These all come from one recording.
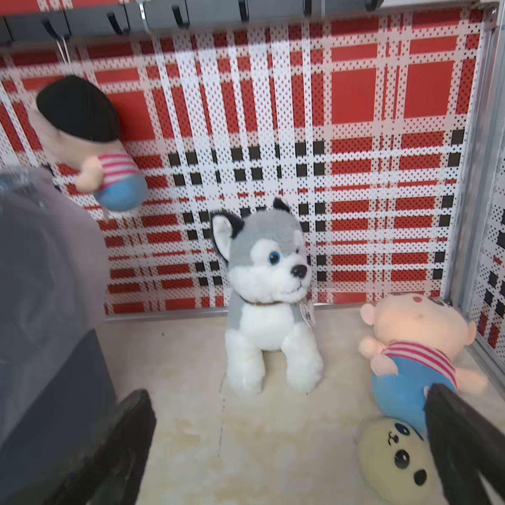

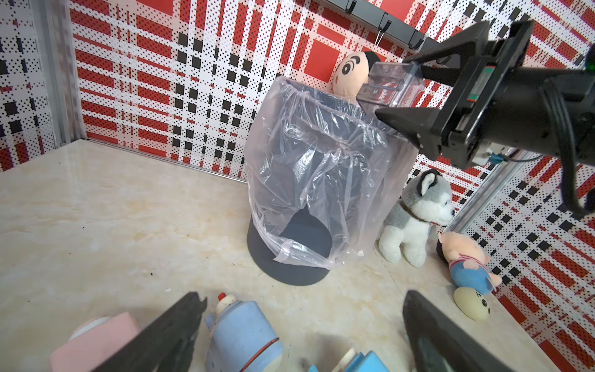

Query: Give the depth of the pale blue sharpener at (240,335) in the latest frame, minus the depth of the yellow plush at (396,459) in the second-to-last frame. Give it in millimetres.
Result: -56
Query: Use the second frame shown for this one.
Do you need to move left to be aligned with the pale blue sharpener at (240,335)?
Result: Yes
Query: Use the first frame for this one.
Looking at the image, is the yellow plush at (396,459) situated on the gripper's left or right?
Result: right
